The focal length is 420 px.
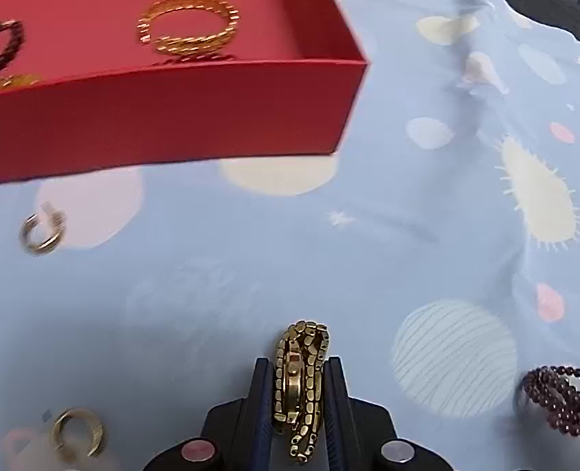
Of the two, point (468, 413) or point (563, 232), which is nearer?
point (468, 413)

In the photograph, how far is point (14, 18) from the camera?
0.214 m

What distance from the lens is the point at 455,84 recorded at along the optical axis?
0.224 meters

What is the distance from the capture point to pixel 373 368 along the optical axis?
5.32 inches

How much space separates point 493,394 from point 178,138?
151 mm

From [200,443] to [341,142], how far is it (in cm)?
14.4

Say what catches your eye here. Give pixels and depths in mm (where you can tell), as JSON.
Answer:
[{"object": "blue spotted cloth", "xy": [434, 239], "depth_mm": 165}, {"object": "red box", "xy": [104, 135], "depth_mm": 145}, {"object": "gold chain bracelet", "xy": [302, 389]}]

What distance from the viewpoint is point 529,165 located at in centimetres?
20.2

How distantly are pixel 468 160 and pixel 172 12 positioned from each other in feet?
0.623

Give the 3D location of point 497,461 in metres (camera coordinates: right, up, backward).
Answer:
(0.073, -0.079, -0.121)

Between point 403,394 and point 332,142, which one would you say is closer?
point 403,394

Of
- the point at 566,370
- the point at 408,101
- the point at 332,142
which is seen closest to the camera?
the point at 566,370

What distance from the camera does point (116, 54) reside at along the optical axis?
0.200 metres

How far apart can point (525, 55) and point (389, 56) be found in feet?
0.446

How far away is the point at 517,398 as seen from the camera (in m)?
0.133

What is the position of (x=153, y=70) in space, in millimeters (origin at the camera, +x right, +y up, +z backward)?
(-44, 54, -125)

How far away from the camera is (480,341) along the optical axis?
0.143 meters

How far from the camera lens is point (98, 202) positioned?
15.3cm
